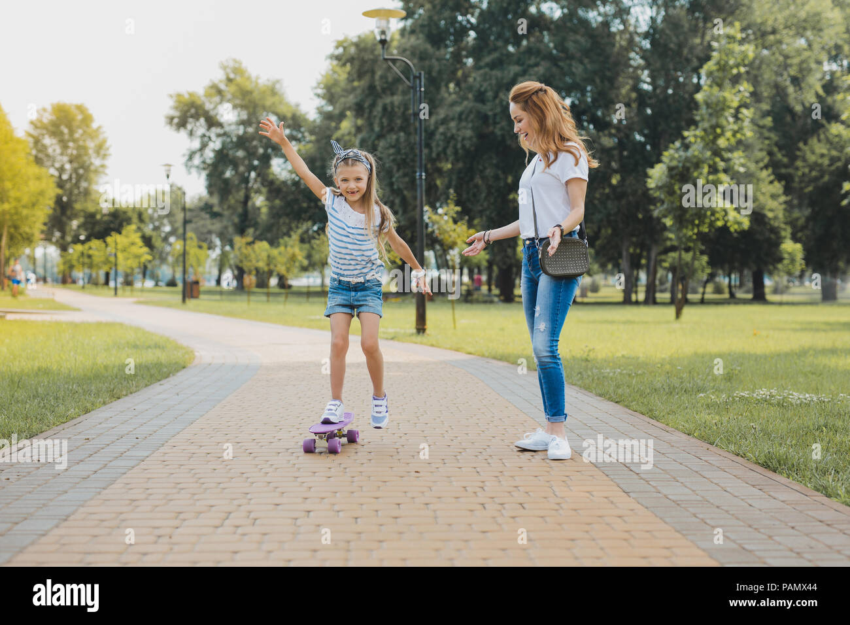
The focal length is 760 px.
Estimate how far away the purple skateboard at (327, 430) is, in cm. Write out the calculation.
Edge pixels: (303, 451), (357, 430)
Real span ≈ 38.5 cm
Span in pixels = √((357 - 303)² + (451 - 430)²) = 58 px
Depth = focal length · real span / span in pixels = 760 · 38.5 / 58 = 504.5 cm
